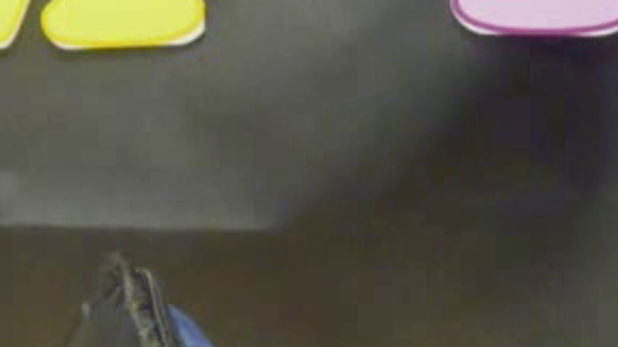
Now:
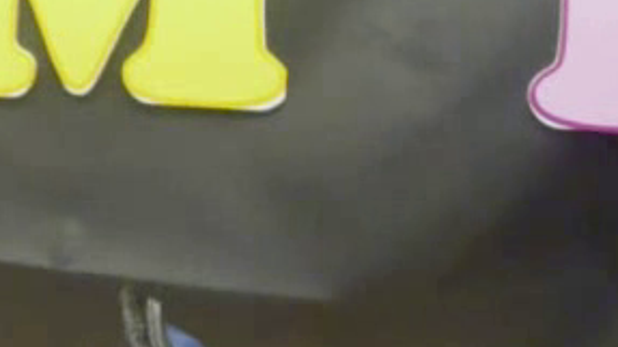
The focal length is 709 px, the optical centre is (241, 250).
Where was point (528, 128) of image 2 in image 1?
[455, 37]
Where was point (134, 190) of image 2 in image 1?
[62, 138]
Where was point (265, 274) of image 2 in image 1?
[202, 212]
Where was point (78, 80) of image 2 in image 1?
out of view
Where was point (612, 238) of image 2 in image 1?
[559, 148]
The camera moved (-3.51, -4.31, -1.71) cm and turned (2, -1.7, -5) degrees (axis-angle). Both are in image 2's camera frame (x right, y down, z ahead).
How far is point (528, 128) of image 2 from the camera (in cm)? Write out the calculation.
In image 1: (455, 37)
Lens distortion: too large to triangulate
Depth by eye: about 56.6 cm
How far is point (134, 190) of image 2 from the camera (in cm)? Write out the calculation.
In image 1: (62, 138)
Lens distortion: too large to triangulate
Depth by eye: about 64.9 cm
